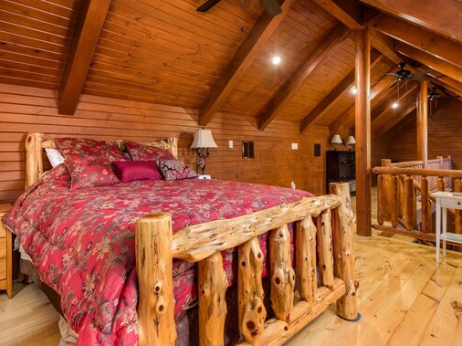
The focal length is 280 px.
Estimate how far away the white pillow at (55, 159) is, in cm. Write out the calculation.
Endpoints: (46, 148), (55, 167)
Actual size ≈ 20.4 cm
Apparent size = √((55 - 46)² + (167 - 148)²) = 21 px
Depth = focal length · actual size / apparent size = 280 · 20.4 / 21 = 272.0 cm
